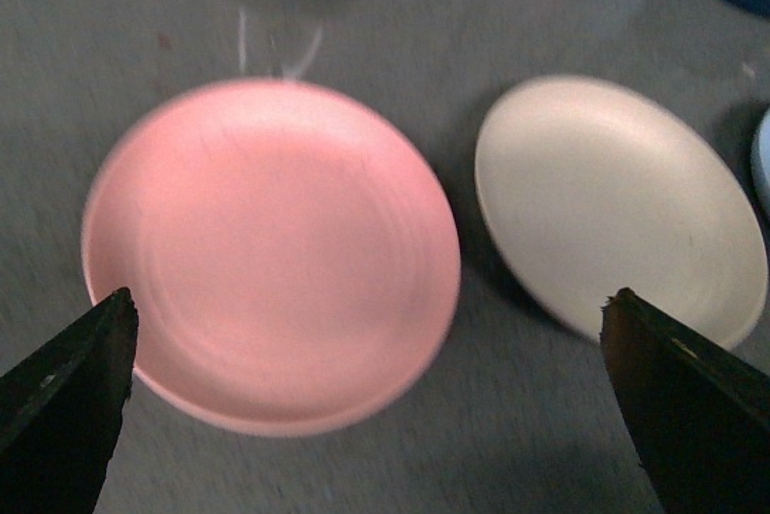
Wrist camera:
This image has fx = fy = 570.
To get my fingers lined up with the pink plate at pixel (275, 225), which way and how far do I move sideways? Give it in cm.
left: 3.5
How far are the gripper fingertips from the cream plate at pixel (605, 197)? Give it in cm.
38.6
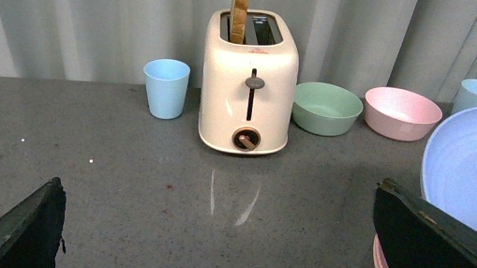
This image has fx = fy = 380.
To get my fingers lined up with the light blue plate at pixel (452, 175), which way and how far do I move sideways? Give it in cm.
right: 21.7
